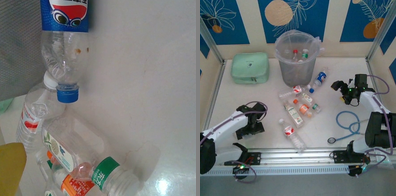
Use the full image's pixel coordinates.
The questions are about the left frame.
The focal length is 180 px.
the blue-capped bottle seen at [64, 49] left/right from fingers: Left: 5.6 centimeters.
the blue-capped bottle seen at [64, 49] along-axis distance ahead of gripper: 13.4 centimeters.
